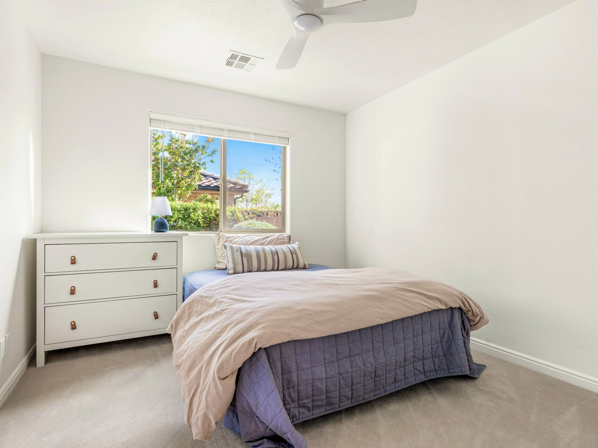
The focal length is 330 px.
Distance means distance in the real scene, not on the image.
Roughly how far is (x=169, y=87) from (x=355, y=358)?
299cm

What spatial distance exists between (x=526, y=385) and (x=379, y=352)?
41.1 inches

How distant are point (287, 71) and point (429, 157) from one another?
60.4 inches

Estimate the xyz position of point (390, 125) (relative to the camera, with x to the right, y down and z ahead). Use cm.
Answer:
(98, -105, 351)

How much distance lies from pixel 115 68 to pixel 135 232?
59.6 inches

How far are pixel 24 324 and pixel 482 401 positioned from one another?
9.67 ft

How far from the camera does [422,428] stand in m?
1.57

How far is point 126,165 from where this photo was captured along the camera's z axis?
10.0ft

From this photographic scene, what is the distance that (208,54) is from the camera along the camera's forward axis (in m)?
2.75

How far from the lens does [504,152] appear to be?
245 centimetres

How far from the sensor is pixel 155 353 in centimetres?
250

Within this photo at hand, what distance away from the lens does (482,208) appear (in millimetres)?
2597

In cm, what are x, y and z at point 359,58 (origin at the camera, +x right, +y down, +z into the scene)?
(51, -140, 279)

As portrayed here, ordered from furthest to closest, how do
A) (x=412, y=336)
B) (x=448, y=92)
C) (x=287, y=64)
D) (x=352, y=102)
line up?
(x=352, y=102) → (x=448, y=92) → (x=287, y=64) → (x=412, y=336)

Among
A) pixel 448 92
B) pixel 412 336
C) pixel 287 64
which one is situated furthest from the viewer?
pixel 448 92

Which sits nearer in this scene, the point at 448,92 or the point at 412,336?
the point at 412,336

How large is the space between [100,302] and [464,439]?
247 centimetres

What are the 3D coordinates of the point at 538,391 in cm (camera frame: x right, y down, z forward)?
(142, 99, 195)

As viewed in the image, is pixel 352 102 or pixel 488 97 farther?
pixel 352 102

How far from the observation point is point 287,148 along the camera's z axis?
12.9 feet

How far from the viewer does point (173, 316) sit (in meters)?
2.75

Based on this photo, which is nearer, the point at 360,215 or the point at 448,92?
the point at 448,92

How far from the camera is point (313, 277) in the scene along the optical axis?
2207mm
